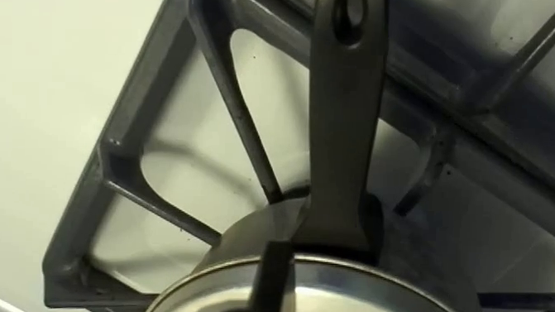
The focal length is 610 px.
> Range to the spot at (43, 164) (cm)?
The depth is 33.7 centimeters.
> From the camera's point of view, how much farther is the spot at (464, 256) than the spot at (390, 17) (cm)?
About 6.2 centimeters.
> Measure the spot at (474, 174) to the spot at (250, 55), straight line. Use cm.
Around 11.8 centimeters, point to point.
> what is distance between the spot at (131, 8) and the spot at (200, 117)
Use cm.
approx 6.6 centimeters
